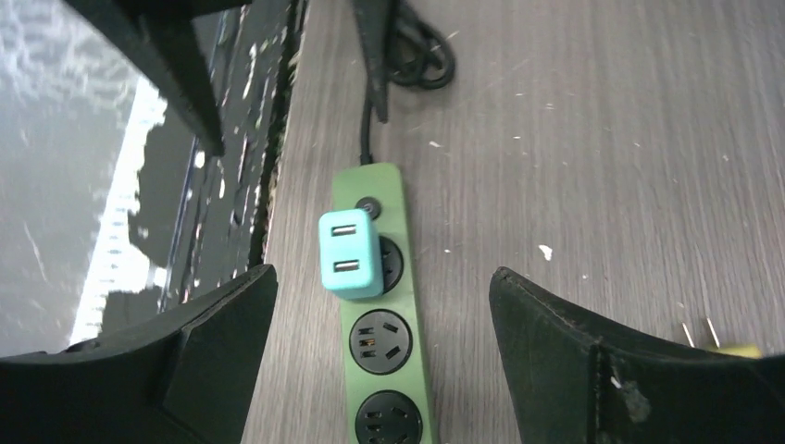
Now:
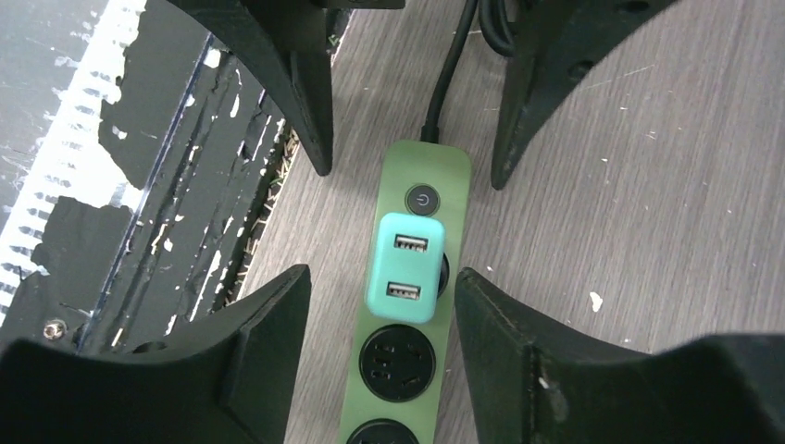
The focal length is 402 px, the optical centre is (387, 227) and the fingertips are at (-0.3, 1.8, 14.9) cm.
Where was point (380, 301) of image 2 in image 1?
[330, 278]
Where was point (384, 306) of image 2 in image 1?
[334, 282]
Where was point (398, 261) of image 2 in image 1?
[337, 245]
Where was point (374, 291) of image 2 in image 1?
[324, 272]
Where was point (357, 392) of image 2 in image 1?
[354, 374]
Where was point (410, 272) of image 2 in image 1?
[348, 251]
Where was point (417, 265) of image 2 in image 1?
[351, 244]
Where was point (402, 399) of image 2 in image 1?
[391, 370]
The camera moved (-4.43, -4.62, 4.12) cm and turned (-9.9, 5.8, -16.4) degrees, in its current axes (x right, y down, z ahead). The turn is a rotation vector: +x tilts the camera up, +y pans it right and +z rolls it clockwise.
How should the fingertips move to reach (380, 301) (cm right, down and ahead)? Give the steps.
Same point in image 1: (330, 278)
Lens distortion: small
With the camera's turn undone = (330, 278) rotated by (9.9, -5.8, 16.4) degrees = (286, 185)
Parallax in y = 185 - 301 = -116 px
Pixels from centre = 185 - 227 = -42 px
Depth = (focal length · move down - pixels from centre · move ahead) / parallax = (402 · (-4.62) - (-42) · 4.12) / (-116) = (-1857.24 - (-173.04)) / (-116) = -1684.2 / (-116) = 14.5 cm
Right of the camera = (x - centre x) · depth / focal length = (380 - 387) · 14.5 / 402 = -0.3 cm
Down from the camera = (y - centre y) · depth / focal length = (301 - 227) · 14.5 / 402 = 2.7 cm
From the fingertips = (right, down, depth) - fingertips = (-0.3, 2.7, 14.5) - (-0.3, 1.8, 14.9) = (0.0, 0.9, -0.4) cm
If I closed now, would that point be between the fingertips? yes
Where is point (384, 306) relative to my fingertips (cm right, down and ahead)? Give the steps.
Same point in image 1: (334, 282)
Lens distortion: small
With the camera's turn undone = (334, 282) rotated by (9.9, -5.8, 16.4) degrees = (289, 190)
Parallax in y = 190 - 306 = -116 px
Pixels from centre = 190 - 227 = -37 px
Depth = (focal length · move down - pixels from centre · move ahead) / parallax = (402 · (-4.62) - (-37) · 4.12) / (-116) = (-1857.24 - (-152.44)) / (-116) = -1704.8 / (-116) = 14.7 cm
Right of the camera = (x - centre x) · depth / focal length = (384 - 387) · 14.7 / 402 = -0.1 cm
Down from the camera = (y - centre y) · depth / focal length = (306 - 227) · 14.7 / 402 = 2.9 cm
From the fingertips = (right, down, depth) - fingertips = (-0.1, 2.9, 14.7) - (-0.3, 1.8, 14.9) = (0.2, 1.1, -0.2) cm
If I closed now, would that point be between the fingertips? yes
